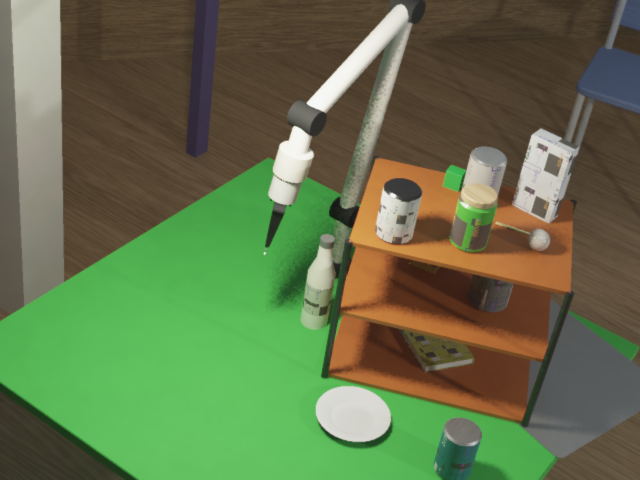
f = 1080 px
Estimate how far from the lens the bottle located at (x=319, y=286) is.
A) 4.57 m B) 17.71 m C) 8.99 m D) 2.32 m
D
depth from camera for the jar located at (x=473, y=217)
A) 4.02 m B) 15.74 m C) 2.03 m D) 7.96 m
C
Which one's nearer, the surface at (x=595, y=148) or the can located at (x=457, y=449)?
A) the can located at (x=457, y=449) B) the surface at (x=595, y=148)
A
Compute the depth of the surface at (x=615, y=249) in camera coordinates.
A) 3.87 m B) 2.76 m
A
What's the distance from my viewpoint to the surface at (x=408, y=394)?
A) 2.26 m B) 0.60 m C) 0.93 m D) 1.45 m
A
